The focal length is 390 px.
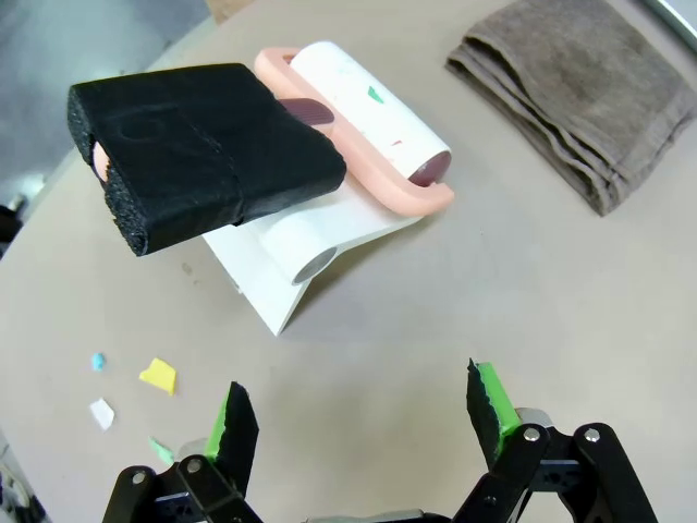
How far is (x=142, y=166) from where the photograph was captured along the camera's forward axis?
4.05 inches

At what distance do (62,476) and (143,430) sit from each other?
0.129 meters

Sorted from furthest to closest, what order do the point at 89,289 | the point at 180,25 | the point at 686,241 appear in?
1. the point at 180,25
2. the point at 89,289
3. the point at 686,241

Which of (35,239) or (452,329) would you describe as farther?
(35,239)

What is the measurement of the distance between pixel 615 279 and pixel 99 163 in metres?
0.284

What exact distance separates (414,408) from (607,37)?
33.1 cm

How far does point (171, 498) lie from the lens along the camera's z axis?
0.082 m

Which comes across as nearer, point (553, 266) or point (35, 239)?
point (553, 266)

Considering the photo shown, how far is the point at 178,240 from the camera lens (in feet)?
0.355

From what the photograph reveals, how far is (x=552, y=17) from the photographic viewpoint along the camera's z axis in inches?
9.33

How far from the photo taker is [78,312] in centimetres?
26.5

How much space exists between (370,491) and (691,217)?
1.006 ft

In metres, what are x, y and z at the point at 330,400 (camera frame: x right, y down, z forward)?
(-0.016, 0.074, 0.238)

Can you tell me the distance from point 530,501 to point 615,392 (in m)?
0.092

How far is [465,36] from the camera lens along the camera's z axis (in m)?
0.229

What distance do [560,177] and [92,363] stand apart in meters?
0.373

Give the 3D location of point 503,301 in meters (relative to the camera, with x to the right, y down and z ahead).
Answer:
(0.091, 0.012, 0.231)

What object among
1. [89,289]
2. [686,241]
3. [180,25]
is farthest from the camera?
[180,25]

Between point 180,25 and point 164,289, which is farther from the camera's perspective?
point 180,25

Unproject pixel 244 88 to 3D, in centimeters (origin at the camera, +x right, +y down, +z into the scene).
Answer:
(-4.6, -8.0, 14.6)

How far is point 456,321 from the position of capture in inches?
9.20

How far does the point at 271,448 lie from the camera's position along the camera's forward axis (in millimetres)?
239

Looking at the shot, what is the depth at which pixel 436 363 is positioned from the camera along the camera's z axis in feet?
0.764
